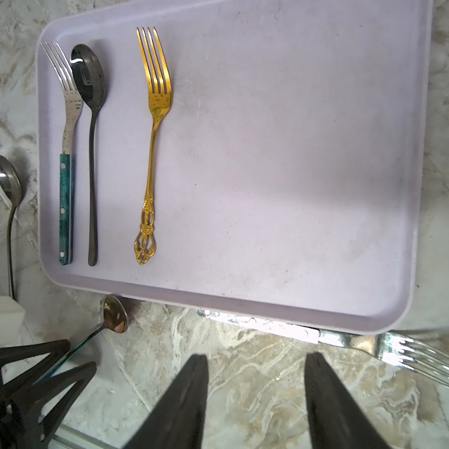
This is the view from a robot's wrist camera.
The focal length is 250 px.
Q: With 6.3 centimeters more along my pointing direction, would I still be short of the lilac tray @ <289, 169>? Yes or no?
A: yes
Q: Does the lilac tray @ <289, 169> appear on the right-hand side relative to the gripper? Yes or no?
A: yes
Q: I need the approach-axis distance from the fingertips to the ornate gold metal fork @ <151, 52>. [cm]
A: About 21.3 centimeters along the axis.
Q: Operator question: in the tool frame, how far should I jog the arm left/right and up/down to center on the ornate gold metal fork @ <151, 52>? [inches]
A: The gripper should go 4.0 inches left and 4.6 inches up.
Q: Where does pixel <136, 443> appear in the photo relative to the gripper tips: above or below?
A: In the photo, pixel <136, 443> is below the gripper tips.
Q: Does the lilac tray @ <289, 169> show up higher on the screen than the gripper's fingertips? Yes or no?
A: Yes.
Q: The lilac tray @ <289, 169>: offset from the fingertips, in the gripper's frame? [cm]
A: Measured from the fingertips in the end effector's frame, the lilac tray @ <289, 169> lies 2.5 centimeters right, 3.0 centimeters up and 15.1 centimeters forward.
